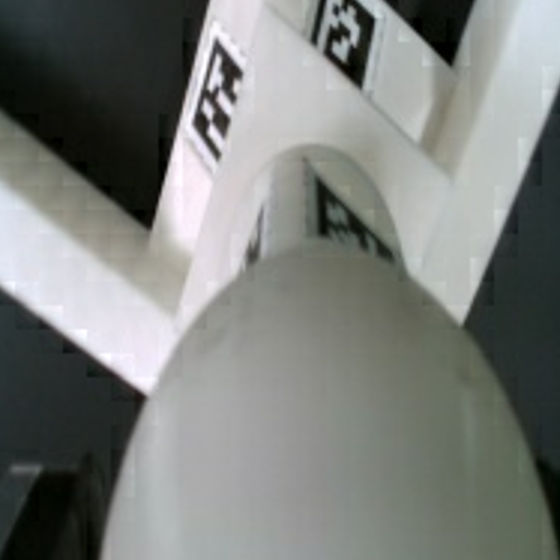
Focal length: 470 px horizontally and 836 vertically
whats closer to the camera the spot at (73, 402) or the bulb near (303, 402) the bulb near (303, 402)
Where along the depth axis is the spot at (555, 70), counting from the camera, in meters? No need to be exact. 0.15 meters or so.
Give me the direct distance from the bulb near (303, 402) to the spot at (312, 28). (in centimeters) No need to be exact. Looks like 12 centimeters.
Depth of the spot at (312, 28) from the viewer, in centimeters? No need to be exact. Close to 16 centimeters.
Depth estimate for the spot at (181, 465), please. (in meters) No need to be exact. 0.05 meters, roughly.
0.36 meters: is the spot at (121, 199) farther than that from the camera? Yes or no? no
